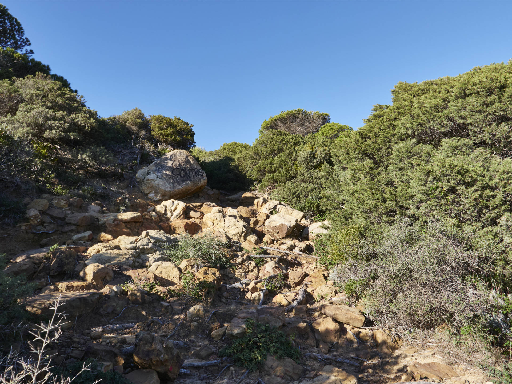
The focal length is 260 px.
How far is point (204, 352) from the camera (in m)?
4.64
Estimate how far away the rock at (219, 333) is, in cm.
506.2
